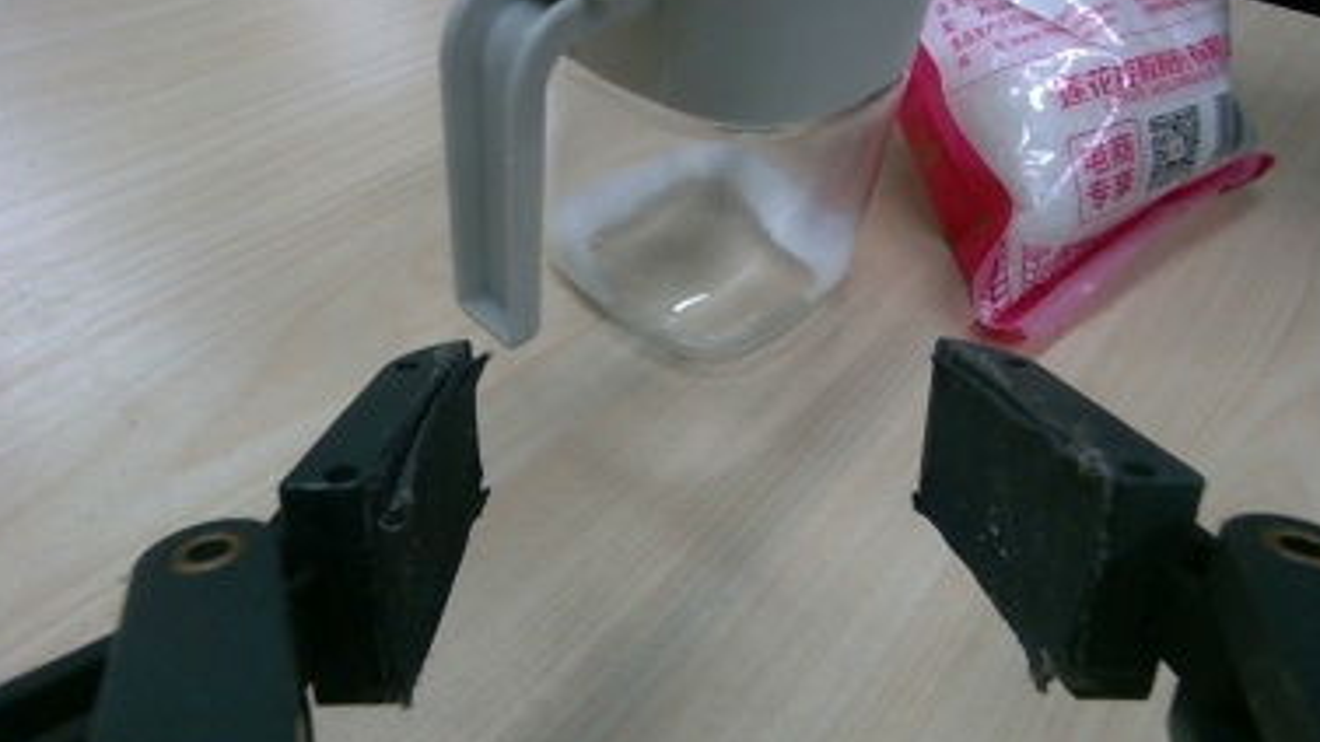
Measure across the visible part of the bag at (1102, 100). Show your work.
True size ≈ 9.4 cm
Opposite edges: (912, 144), (1229, 72)
Size in pixels = sqrt((1229 - 912)^2 + (144 - 72)^2) = 325 px
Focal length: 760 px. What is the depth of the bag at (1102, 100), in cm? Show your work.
Depth = focal length * true size / size in pixels = 760 * 9.4 / 325 = 22.0 cm
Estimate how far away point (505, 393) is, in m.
0.18
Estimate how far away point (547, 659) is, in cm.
13.9
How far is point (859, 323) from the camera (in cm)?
20.7
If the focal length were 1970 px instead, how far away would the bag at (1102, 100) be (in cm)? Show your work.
Depth = focal length * true size / size in pixels = 1970 * 9.4 / 325 = 57.0 cm
